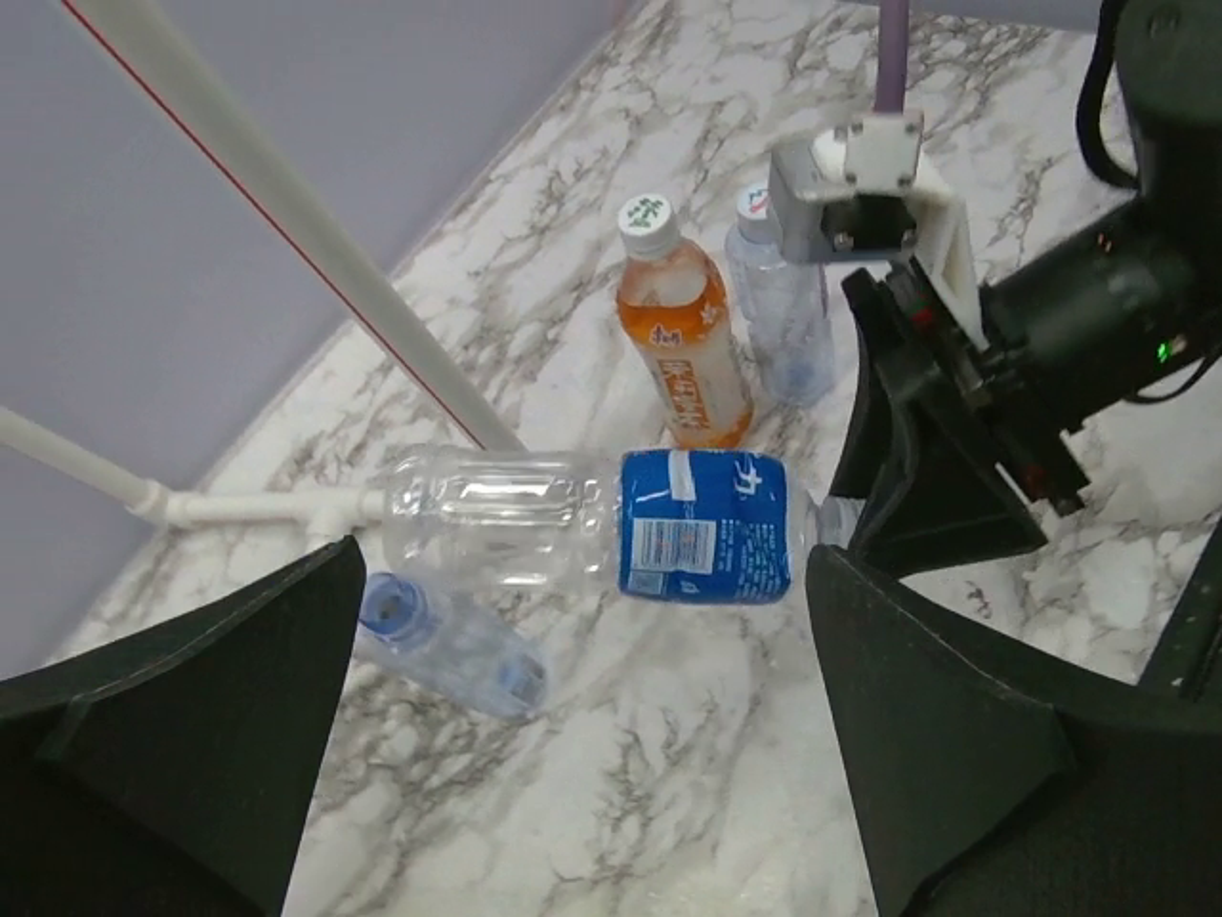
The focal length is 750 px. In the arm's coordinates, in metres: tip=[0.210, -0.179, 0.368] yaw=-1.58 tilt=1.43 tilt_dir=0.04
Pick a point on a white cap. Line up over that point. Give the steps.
White cap: at (650, 214)
Where the gripper would land: (774, 799)
Error right in the picture ≈ -0.012 m
Error up in the picture ≈ 0.247 m
Picture right, in the arm's axes = (cos(yaw), sin(yaw)) = (cos(-1.58), sin(-1.58)) = (-0.009, -1.000)
Picture up, in the arm's axes = (-sin(yaw), cos(yaw)) = (1.000, -0.009)
Move = error right · picture right + error up · picture up = -0.012 · (-0.009, -1.000) + 0.247 · (1.000, -0.009) = (0.247, 0.010) m
Goal = tip + move = (0.210, -0.179) + (0.247, 0.010) = (0.457, -0.169) m
Length of the move = √(0.247² + 0.010²) = 0.247 m
Lined up before the move (within 0.02 m)? 0.247 ≥ 0.02, so no
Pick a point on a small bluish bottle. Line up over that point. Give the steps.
Small bluish bottle: at (455, 640)
Where the gripper would land: (774, 799)
Error right in the picture ≈ -0.150 m
Error up in the picture ≈ 0.068 m
Picture right, in the arm's axes = (cos(yaw), sin(yaw)) = (cos(-1.58), sin(-1.58)) = (-0.009, -1.000)
Picture up, in the arm's axes = (-sin(yaw), cos(yaw)) = (1.000, -0.009)
Move = error right · picture right + error up · picture up = -0.150 · (-0.009, -1.000) + 0.068 · (1.000, -0.009) = (0.069, 0.149) m
Goal = tip + move = (0.210, -0.179) + (0.069, 0.149) = (0.279, -0.030) m
Length of the move = √(0.069² + 0.149²) = 0.164 m
Lined up before the move (within 0.02 m)? 0.164 ≥ 0.02, so no
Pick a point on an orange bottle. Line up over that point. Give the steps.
Orange bottle: at (686, 352)
Where the gripper would land: (774, 799)
Error right in the picture ≈ -0.012 m
Error up in the picture ≈ 0.224 m
Picture right, in the arm's axes = (cos(yaw), sin(yaw)) = (cos(-1.58), sin(-1.58)) = (-0.009, -1.000)
Picture up, in the arm's axes = (-sin(yaw), cos(yaw)) = (1.000, -0.009)
Move = error right · picture right + error up · picture up = -0.012 · (-0.009, -1.000) + 0.224 · (1.000, -0.009) = (0.224, 0.010) m
Goal = tip + move = (0.210, -0.179) + (0.224, 0.010) = (0.434, -0.169) m
Length of the move = √(0.224² + 0.010²) = 0.224 m
Lined up before the move (within 0.02 m)? 0.224 ≥ 0.02, so no
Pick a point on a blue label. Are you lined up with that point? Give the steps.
Blue label: at (705, 526)
Where the gripper would land: (774, 799)
Error right in the picture ≈ 0.003 m
Error up in the picture ≈ 0.074 m
Picture right, in the arm's axes = (cos(yaw), sin(yaw)) = (cos(-1.58), sin(-1.58)) = (-0.009, -1.000)
Picture up, in the arm's axes = (-sin(yaw), cos(yaw)) = (1.000, -0.009)
Move = error right · picture right + error up · picture up = 0.003 · (-0.009, -1.000) + 0.074 · (1.000, -0.009) = (0.074, -0.004) m
Goal = tip + move = (0.210, -0.179) + (0.074, -0.004) = (0.284, -0.183) m
Length of the move = √(0.074² + (-0.004)²) = 0.074 m
Lined up (within 0.02 m)? 0.074 ≥ 0.02, so no
